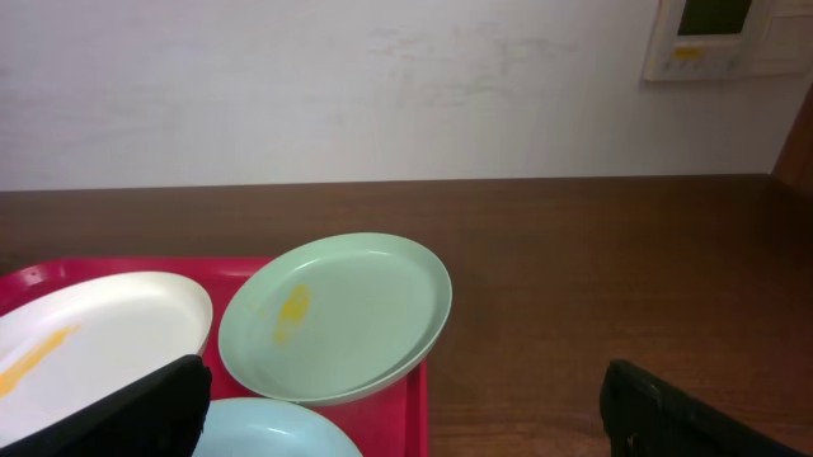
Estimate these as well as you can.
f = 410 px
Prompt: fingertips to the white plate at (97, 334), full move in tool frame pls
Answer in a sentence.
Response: Move the gripper 260mm left, 155mm down and 203mm forward.

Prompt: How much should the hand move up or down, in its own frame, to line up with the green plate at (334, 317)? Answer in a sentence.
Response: The gripper's vertical error to the green plate at (334, 317), expressed in its own frame, is 143mm down.

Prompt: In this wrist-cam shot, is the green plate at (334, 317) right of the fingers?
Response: no

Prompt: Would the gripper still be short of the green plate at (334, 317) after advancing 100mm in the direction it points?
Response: yes

